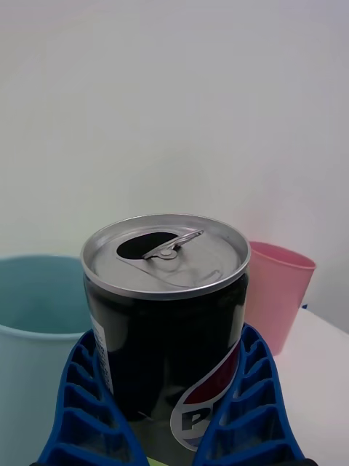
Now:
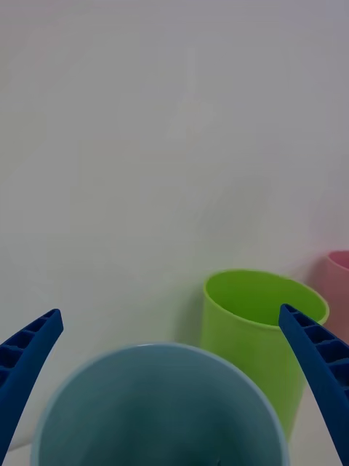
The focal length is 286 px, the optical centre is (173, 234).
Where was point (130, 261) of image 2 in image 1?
[72, 211]
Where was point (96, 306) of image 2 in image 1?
[37, 244]
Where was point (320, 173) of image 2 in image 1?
[246, 173]
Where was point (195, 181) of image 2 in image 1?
[136, 156]
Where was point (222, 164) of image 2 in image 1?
[160, 147]
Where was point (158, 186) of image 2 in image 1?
[104, 153]
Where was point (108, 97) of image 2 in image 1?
[70, 73]
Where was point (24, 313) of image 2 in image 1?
out of view
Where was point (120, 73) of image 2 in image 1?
[82, 56]
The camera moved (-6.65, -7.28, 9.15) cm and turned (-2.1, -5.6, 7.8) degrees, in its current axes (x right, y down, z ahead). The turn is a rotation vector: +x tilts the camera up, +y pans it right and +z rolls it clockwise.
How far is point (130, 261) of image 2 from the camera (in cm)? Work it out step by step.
In image 1: (72, 211)
Lens distortion: small
Corrected for the turn = (72, 211) rotated by (2.1, 5.6, -7.8) degrees = (99, 213)
Parallax in y = 213 - 261 = -48 px
Pixels from centre = 213 - 234 = -21 px
Depth = (focal length × move down - pixels from centre × move ahead) / parallax = (286 × (-7.28) - (-21) × 9.15) / (-48) = (-2082.08 - (-192.15)) / (-48) = -1889.93 / (-48) = 39.4 cm
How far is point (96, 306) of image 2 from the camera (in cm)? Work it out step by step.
In image 1: (37, 244)
Lens distortion: small
Corrected for the turn = (37, 244) rotated by (2.1, 5.6, -7.8) degrees = (72, 249)
Parallax in y = 249 - 306 = -57 px
Pixels from centre = 249 - 234 = 15 px
Depth = (focal length × move down - pixels from centre × move ahead) / parallax = (286 × (-7.28) - 15 × 9.15) / (-57) = (-2082.08 - 137.25) / (-57) = -2219.33 / (-57) = 38.9 cm
